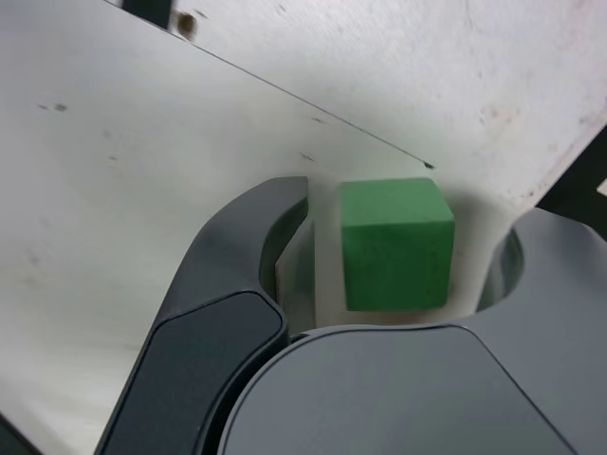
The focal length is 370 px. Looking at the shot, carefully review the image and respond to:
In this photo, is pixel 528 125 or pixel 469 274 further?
pixel 469 274

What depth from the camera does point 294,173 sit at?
0.159 meters

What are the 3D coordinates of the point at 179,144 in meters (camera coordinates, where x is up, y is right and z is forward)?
(0.035, -0.051, 0.156)

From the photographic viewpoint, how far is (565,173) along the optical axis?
15.0cm

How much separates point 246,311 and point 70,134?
13.3cm

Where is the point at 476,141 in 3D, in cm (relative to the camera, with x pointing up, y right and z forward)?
(3.5, 7.1, 14.8)

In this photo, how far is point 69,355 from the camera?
22.5cm

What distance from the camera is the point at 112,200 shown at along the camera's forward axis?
6.72 inches

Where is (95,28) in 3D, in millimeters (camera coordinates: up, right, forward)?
(74, -76, 136)

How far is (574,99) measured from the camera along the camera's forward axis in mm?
138

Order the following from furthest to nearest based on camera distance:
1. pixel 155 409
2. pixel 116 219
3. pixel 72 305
1. pixel 72 305
2. pixel 116 219
3. pixel 155 409

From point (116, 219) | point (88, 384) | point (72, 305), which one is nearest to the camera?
point (116, 219)

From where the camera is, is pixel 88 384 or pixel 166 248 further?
pixel 88 384

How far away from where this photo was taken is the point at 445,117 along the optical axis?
0.144 meters

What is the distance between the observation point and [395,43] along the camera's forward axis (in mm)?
133

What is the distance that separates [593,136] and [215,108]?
149mm

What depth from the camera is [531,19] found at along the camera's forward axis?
0.415 ft

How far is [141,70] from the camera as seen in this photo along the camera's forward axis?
0.143 m

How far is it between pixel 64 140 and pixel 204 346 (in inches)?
5.41

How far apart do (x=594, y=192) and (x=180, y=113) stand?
174 millimetres

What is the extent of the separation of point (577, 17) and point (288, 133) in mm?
108

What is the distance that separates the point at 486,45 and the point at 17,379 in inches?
12.48

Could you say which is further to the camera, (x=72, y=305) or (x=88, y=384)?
(x=88, y=384)
